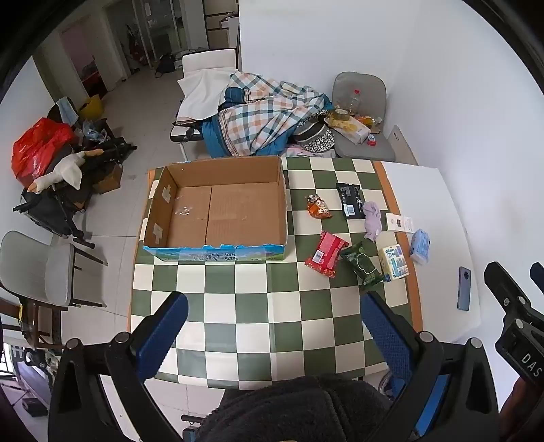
In the real scene, the lilac cloth seen at 372,219 and the pale blue pack seen at 420,245 are separated by 0.18 meters, point to point.
Measured from the camera, the black pack seen at 350,200 sits behind the white-blue tissue pack seen at 394,262 by 0.10 meters.
The picture puts the green-and-white checked table seen at 258,306 at a depth of 0.47 meters.
The picture puts point 127,99 at a depth of 2.18 meters.
The grey chair seen at 364,103 lies at roughly 1.06 meters from the camera.
From the grey chair seen at 364,103 to the white-blue tissue pack seen at 394,262 it is 1.10 meters.
From the viewpoint of this photo, the red pack seen at 325,254 is 0.50 meters away.
The straight-line distance between the dark green pack seen at 364,266 and the green-and-white checked table seen at 258,306 is 0.28 meters.
